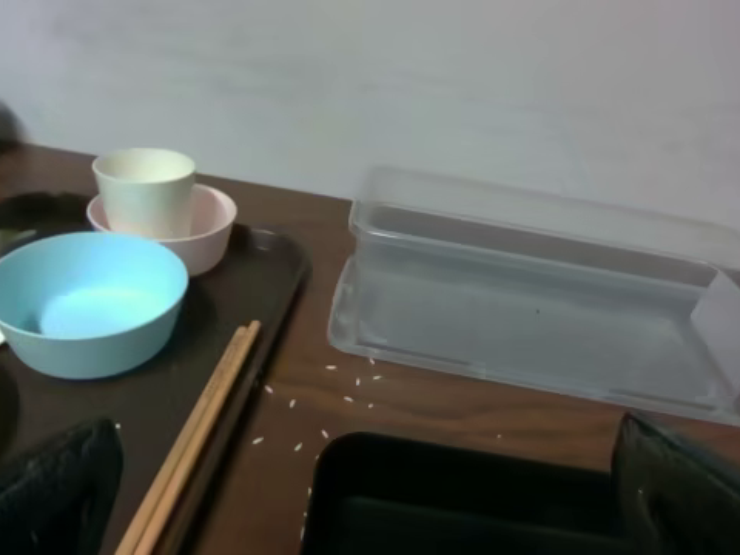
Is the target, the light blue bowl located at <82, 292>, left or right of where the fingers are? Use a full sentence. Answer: With the gripper as reference, the light blue bowl sits to the left.
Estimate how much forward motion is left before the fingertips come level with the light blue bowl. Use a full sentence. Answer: Depth-wise, along the approach, the light blue bowl lies in front of the fingers by 9.8 inches.
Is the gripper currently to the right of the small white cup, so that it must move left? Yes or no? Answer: yes
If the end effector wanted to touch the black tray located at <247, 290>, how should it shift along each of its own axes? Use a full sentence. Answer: It's 3.7 inches to the left, 4.5 inches down and 11.9 inches forward.
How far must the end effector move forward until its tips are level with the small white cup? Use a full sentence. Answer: For the fingertips to be even with the small white cup, the arm must advance 11.3 inches.
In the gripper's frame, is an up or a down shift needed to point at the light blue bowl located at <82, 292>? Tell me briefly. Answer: Move down.
